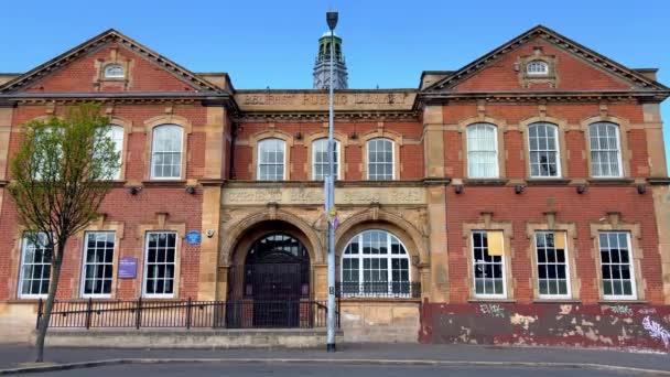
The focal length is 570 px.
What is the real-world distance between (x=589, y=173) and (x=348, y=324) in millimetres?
9449

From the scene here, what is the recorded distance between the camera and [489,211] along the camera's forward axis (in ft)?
61.3

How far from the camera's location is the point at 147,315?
18.0 m

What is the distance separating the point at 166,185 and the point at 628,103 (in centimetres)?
1603

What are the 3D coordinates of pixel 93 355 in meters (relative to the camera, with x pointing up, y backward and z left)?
(-4.15, -14.09, 6.01)

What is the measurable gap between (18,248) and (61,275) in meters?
1.77

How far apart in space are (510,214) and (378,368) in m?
8.43

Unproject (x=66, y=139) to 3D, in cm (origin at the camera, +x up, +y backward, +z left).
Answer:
(114, -1323, 626)

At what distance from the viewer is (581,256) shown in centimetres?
1833

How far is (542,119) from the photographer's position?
19453 mm

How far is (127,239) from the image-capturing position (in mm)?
18812

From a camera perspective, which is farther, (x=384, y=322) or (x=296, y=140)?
(x=296, y=140)

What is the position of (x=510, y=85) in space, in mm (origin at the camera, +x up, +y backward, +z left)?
(3595, -19781, -6133)

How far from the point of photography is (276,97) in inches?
851

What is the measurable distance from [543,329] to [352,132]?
944 centimetres

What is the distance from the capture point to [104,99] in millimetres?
19734

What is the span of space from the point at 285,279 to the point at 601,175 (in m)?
11.3

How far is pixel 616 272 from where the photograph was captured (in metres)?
18.3

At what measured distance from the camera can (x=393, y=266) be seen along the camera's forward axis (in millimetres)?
19125
